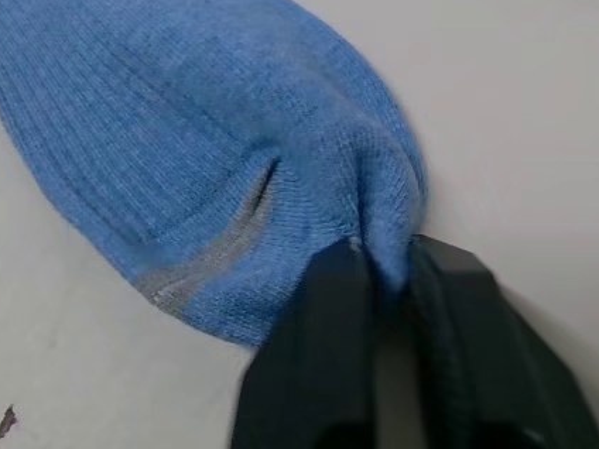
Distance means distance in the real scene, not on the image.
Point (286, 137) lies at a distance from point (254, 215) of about 16 millimeters.
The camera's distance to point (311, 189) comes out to 103 millimeters.
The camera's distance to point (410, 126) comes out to 108 millimeters.
